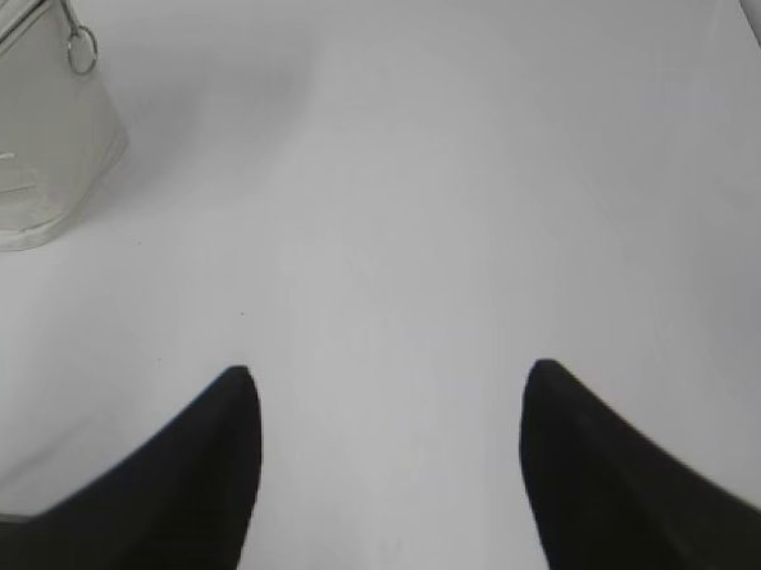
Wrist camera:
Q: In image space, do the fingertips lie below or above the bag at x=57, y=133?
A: below
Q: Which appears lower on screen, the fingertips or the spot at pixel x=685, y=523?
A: the spot at pixel x=685, y=523
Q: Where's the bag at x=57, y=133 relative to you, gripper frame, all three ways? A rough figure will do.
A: left: 0.19 m, up: 0.00 m, forward: 0.27 m
